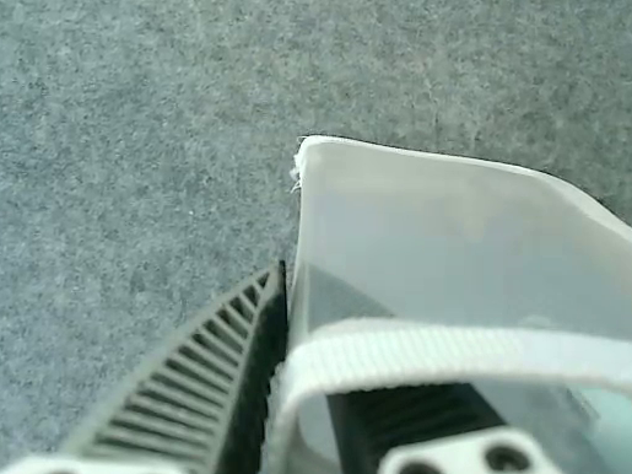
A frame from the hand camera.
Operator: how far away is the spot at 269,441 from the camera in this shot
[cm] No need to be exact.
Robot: 11cm.
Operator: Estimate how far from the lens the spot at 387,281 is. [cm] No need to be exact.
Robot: 25cm.
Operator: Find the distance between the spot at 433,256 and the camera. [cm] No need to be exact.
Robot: 25cm.
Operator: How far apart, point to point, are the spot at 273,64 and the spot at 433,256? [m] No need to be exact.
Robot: 0.12m.
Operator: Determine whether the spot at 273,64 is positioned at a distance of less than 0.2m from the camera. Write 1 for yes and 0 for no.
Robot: 0
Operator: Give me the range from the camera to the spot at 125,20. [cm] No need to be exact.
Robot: 27cm.
